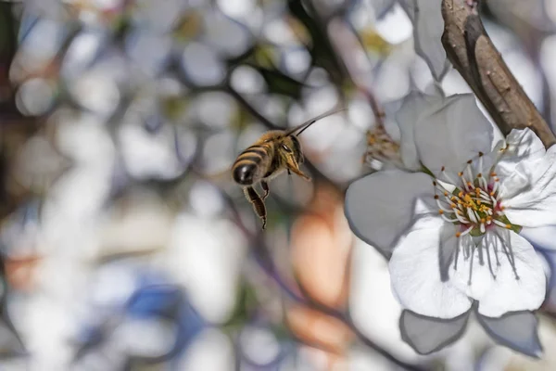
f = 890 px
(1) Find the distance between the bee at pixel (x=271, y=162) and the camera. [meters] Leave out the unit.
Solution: 0.123
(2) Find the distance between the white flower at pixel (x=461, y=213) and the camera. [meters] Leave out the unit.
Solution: 0.135
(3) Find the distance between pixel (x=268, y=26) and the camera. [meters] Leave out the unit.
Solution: 0.196
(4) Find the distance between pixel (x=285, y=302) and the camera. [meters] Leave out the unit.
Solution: 0.190
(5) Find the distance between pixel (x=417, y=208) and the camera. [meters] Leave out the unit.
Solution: 0.135
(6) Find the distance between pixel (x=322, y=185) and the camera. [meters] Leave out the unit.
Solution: 0.191
